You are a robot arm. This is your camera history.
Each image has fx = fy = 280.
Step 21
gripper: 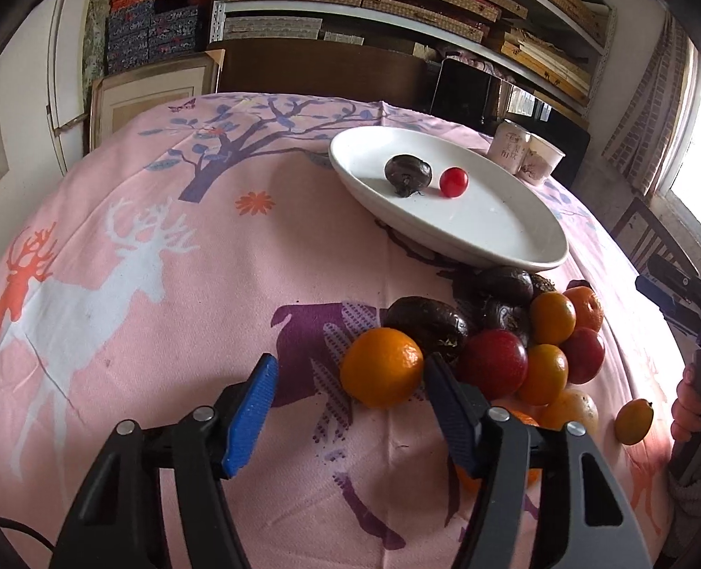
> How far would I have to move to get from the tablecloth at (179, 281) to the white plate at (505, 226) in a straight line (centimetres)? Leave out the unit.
29.6
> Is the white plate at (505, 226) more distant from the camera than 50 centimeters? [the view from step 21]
no
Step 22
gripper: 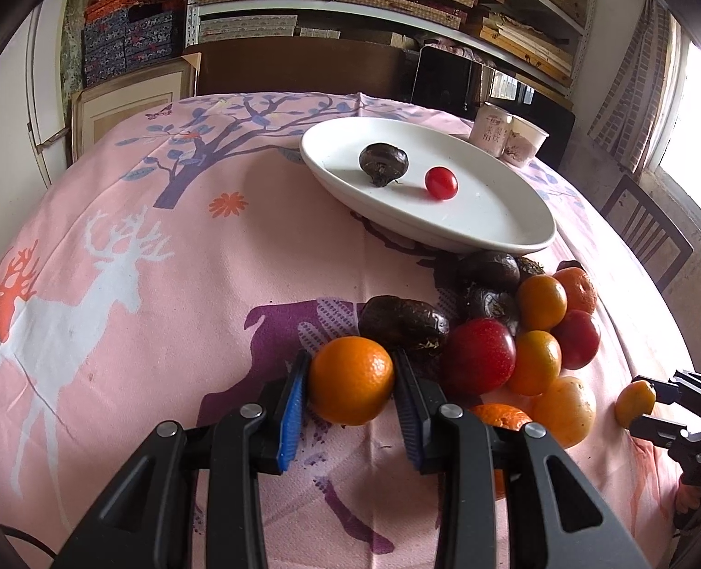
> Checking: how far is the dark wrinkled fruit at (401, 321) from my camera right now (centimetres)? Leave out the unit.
11.9
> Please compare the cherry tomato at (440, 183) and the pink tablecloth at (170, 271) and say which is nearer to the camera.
pink tablecloth
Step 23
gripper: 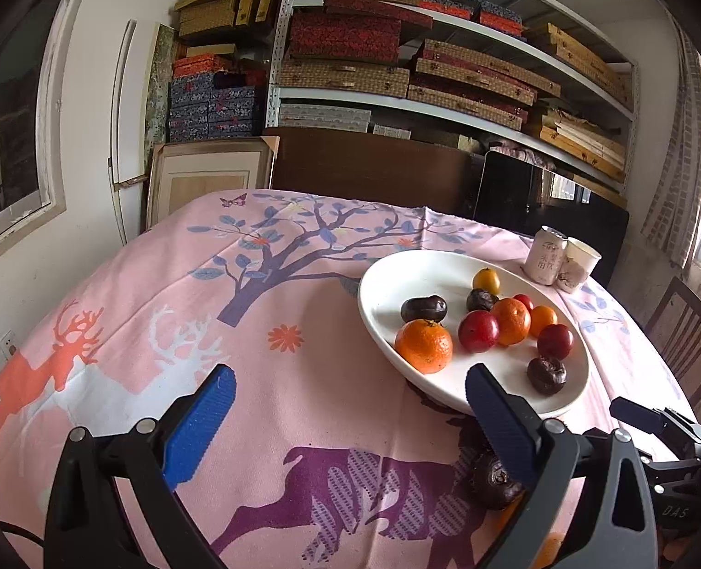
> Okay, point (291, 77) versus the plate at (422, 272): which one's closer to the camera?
plate at (422, 272)
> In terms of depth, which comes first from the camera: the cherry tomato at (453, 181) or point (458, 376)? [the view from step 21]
point (458, 376)
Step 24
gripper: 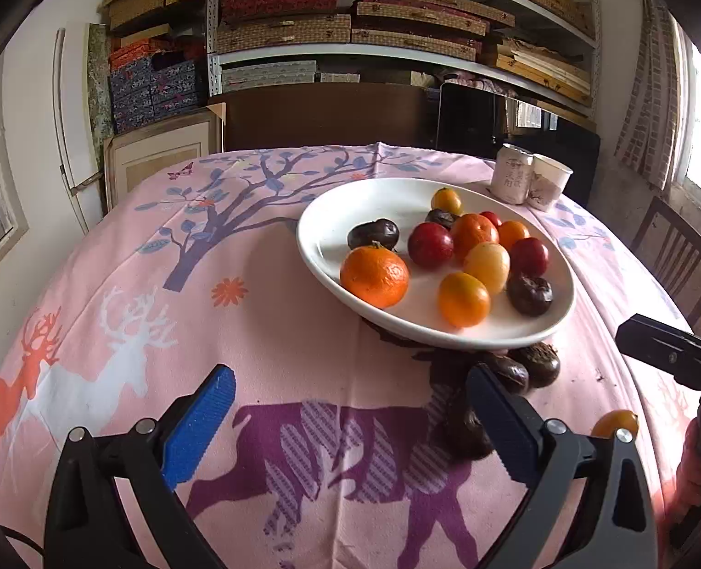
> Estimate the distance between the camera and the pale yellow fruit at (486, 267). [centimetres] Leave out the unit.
18.8
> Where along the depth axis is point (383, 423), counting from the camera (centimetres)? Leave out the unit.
14.5
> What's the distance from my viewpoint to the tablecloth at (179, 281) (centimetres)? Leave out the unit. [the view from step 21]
15.2
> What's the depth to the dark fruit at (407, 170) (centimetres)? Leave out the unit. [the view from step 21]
22.1
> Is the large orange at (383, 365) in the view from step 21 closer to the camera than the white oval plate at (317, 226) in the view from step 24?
yes
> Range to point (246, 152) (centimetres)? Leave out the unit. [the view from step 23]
103.8
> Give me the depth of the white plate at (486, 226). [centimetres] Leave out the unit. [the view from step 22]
23.0
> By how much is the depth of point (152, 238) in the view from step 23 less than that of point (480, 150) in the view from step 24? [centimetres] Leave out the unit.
64.3
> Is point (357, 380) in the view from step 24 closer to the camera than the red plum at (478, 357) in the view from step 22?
no
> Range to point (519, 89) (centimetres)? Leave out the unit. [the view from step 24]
96.4
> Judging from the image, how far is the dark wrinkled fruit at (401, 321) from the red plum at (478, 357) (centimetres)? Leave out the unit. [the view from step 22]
3.9
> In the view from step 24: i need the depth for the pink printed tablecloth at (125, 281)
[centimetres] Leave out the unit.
21.5
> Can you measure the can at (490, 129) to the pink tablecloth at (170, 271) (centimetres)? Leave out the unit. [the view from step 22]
47.7
